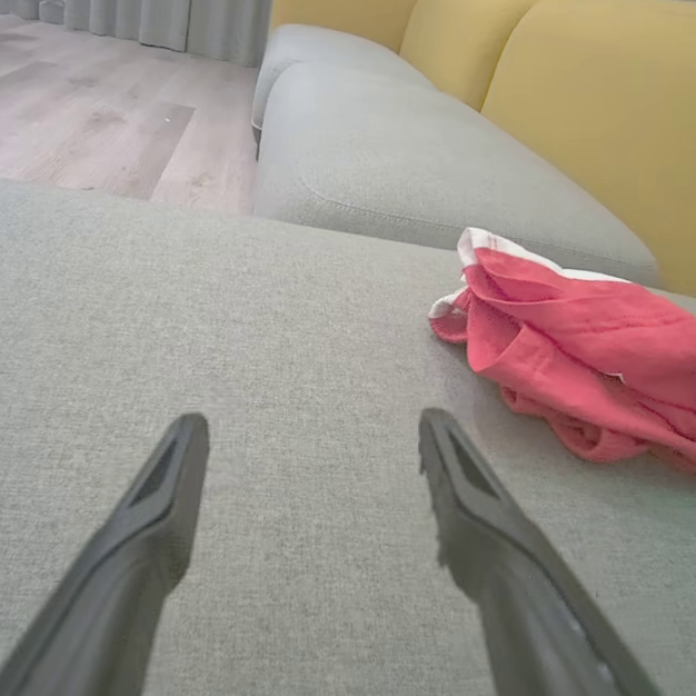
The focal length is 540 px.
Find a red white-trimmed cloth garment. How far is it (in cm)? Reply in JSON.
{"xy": [605, 364], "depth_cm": 25.2}
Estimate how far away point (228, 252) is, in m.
0.380
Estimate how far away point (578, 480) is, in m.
0.262
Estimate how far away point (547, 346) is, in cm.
26.0
